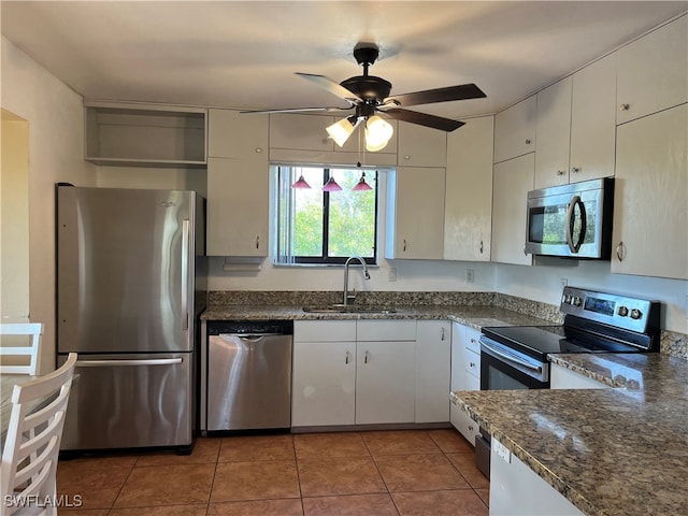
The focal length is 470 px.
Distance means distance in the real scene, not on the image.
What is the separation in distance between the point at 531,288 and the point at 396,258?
1014 millimetres

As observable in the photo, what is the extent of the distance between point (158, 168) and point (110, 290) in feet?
3.71

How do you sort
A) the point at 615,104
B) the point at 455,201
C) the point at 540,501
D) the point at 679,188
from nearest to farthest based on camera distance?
the point at 540,501, the point at 679,188, the point at 615,104, the point at 455,201

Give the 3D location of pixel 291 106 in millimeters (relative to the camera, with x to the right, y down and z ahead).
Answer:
(-368, -1065, 3330)

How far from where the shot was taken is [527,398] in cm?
153

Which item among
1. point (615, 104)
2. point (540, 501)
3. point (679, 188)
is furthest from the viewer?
point (615, 104)

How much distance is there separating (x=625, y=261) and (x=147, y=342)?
2.69 meters

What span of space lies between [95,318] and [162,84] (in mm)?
1499

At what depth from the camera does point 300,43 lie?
225 cm

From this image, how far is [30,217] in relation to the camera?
2551 millimetres

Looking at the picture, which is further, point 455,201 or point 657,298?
point 455,201

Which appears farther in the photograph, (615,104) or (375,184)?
(375,184)

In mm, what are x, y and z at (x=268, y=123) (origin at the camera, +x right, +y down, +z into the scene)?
(-550, -978, 3424)

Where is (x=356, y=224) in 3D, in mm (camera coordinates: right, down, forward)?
(104, -284, 3963)

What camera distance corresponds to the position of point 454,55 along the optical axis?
2371mm

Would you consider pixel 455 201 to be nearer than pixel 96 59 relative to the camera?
No

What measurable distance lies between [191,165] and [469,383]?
2.50 meters

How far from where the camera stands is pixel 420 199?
3619mm

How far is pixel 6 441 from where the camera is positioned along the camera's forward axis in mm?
1371

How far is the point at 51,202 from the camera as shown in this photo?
2.79 m

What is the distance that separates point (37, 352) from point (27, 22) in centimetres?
146

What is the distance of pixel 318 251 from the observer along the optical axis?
392 cm

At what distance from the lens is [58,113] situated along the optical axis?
285 cm
